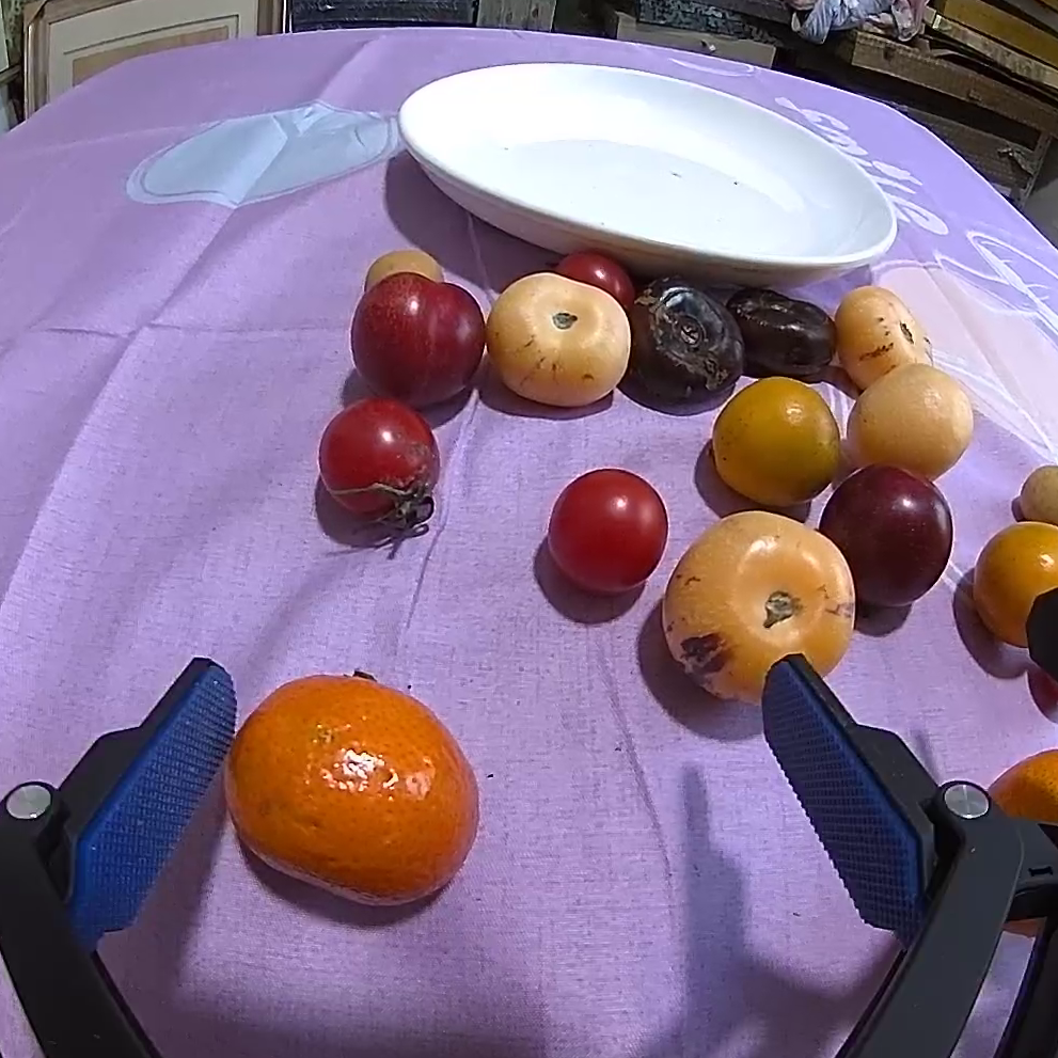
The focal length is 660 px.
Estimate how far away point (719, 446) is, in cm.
18.5
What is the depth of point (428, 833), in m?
0.10
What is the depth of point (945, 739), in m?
0.14
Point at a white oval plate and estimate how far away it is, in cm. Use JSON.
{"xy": [672, 175], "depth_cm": 32.8}
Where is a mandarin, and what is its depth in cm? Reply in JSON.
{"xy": [351, 792], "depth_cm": 9.4}
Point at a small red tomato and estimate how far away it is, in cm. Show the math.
Pixel: (606, 537)
Endpoints: (588, 590), (627, 472)
Apparent span = √((627 − 588)² + (590 − 472)²) = 124 px
Physical span ≈ 3.0 cm
Distance from the camera = focal length × physical span / apparent span = 660 × 3.0 / 124 = 16.0 cm
